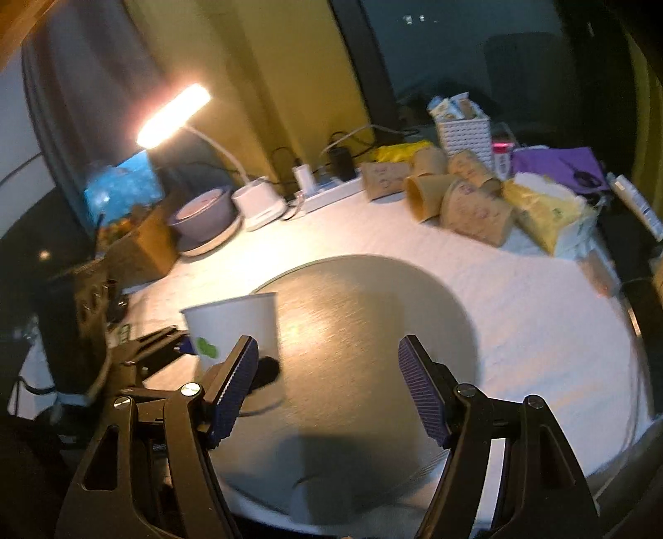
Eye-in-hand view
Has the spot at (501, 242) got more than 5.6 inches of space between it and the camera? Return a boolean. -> true
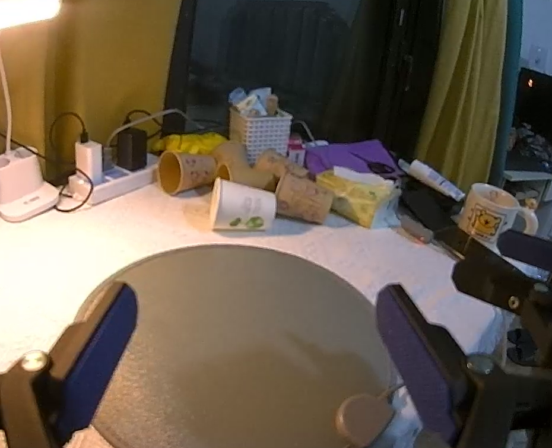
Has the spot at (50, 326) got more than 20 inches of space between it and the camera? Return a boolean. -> false
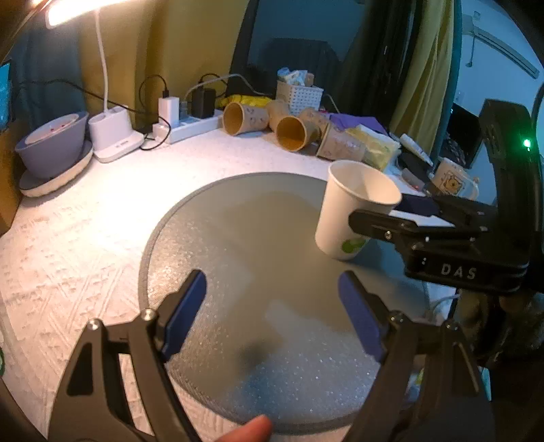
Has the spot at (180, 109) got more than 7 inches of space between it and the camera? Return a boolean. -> true
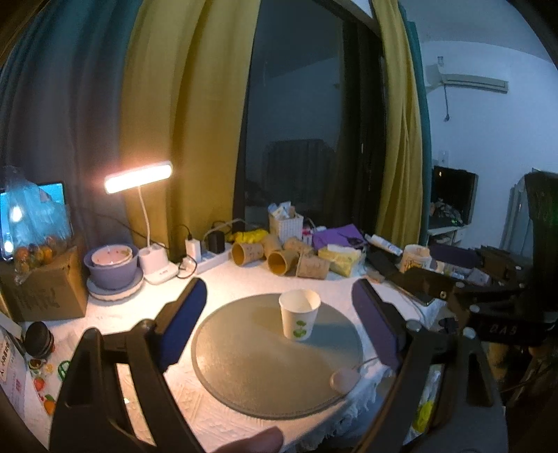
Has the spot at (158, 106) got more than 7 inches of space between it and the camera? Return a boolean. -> true
